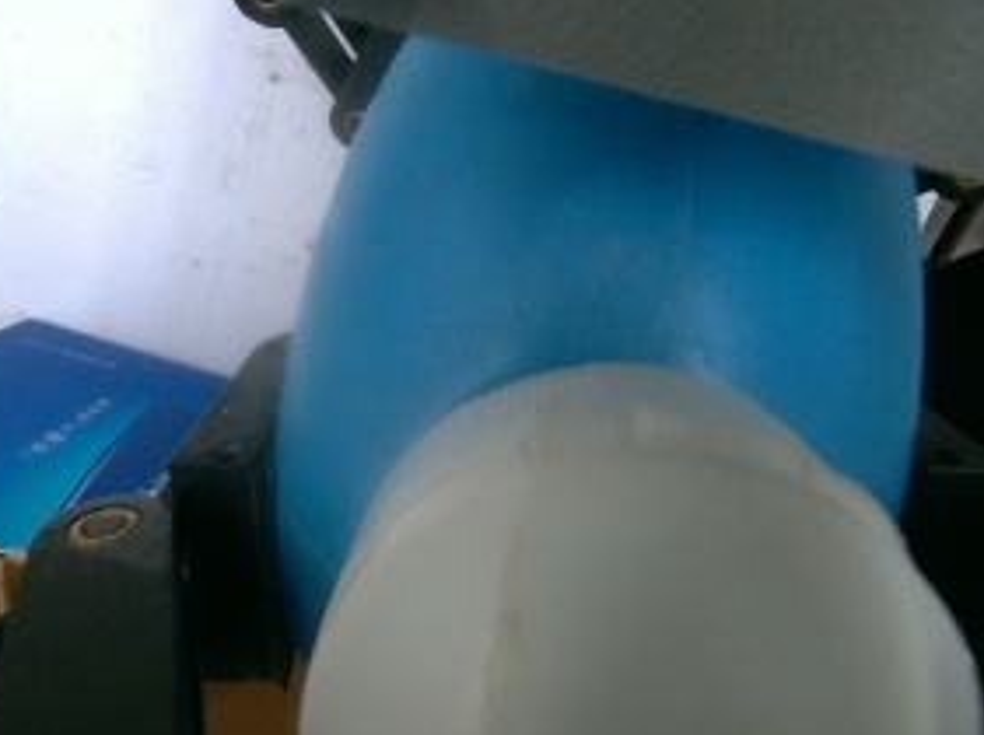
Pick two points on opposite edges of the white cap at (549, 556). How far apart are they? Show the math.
Physical span: about 4.5 cm
Edge pixels: (355, 556), (905, 556)
Apparent span = 905 - 355 = 550 px
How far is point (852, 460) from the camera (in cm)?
8.1
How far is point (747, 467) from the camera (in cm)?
6.2
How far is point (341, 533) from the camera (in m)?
0.084
